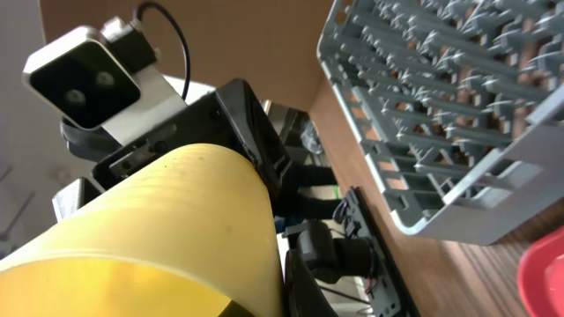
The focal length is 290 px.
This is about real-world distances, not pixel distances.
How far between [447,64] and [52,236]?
0.434 meters

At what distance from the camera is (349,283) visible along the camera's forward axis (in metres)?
0.442

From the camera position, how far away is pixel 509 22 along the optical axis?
32.2 cm

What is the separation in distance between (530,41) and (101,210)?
0.398 m

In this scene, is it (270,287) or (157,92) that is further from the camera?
(157,92)

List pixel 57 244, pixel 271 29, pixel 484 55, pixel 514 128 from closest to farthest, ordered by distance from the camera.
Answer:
pixel 57 244 → pixel 514 128 → pixel 484 55 → pixel 271 29

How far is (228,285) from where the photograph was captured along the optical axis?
0.065 metres

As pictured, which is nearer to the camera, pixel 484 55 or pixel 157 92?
pixel 157 92

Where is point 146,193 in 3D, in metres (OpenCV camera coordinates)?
(-0.040, 0.011, 0.086)

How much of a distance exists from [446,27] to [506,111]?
0.148 meters

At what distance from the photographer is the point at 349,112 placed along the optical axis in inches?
18.50

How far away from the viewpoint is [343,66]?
1.910 ft

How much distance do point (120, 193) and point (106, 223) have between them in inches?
0.75

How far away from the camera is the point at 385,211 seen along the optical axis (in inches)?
19.71

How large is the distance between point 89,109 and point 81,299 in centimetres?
10.8

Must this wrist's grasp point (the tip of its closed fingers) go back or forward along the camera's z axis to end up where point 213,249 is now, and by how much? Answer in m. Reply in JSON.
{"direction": "back", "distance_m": 0.022}

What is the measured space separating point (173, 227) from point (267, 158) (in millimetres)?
90

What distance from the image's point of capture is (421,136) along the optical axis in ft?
1.178

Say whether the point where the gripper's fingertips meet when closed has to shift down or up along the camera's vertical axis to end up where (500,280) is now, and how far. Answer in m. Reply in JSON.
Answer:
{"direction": "down", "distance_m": 0.097}

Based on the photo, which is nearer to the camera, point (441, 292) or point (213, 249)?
point (213, 249)

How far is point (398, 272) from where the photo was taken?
453mm

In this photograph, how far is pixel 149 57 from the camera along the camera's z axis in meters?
0.174

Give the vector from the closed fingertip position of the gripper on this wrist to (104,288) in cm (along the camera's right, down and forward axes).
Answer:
(-6.5, 1.4, 1.1)

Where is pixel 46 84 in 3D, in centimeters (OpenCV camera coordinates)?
(-12.0, -3.8, 14.6)

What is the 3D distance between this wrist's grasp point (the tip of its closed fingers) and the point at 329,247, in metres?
0.358

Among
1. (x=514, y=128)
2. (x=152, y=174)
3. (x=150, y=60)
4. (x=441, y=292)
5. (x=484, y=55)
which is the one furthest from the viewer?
(x=441, y=292)

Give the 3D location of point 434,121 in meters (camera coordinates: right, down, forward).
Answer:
(0.220, -0.052, 0.402)
